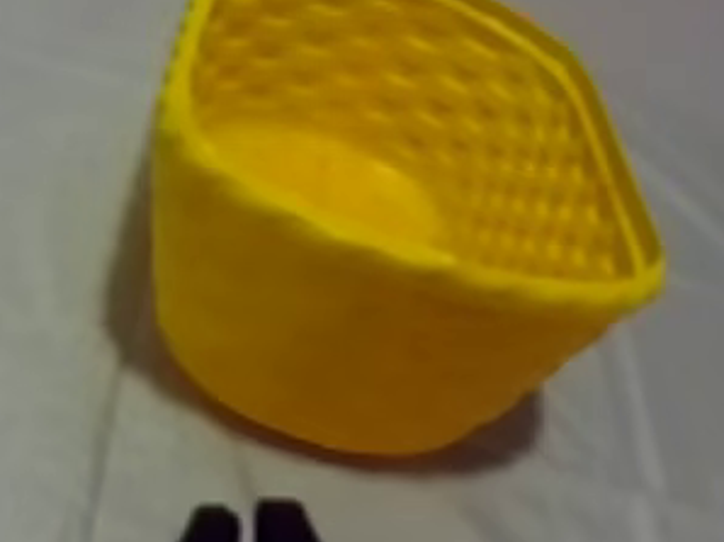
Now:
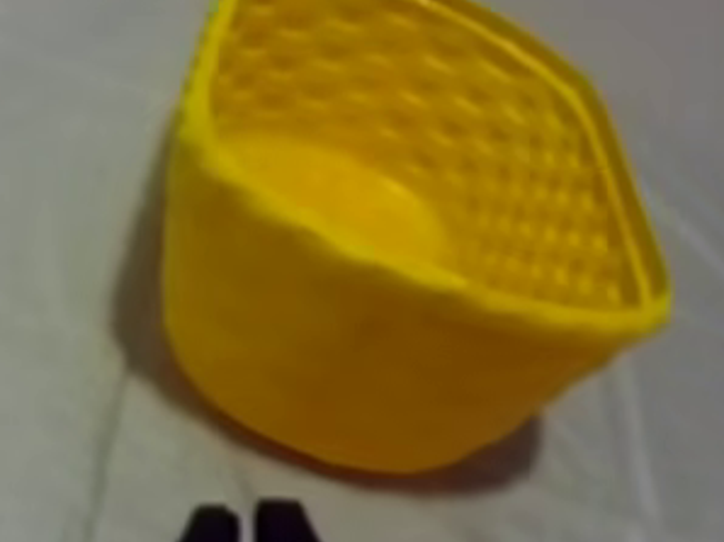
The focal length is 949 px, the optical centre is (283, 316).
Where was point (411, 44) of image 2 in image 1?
[394, 26]
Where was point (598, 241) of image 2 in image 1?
[590, 214]
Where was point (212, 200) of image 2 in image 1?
[196, 190]
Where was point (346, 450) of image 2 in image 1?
[344, 435]
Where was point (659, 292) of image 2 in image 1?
[652, 261]
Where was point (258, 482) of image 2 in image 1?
[258, 472]
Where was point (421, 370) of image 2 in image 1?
[415, 351]
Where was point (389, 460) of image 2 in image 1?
[389, 443]
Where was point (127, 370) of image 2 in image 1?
[121, 366]
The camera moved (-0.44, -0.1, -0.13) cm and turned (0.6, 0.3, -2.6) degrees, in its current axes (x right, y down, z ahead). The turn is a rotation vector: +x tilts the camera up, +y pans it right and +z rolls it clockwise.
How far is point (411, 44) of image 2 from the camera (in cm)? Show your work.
Match in image 1: (394, 26)
Lens distortion: too large to triangulate
Estimated depth: about 43.2 cm
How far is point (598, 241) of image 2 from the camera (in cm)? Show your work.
Match in image 1: (590, 214)
Lens distortion: too large to triangulate
Estimated depth: about 36.4 cm
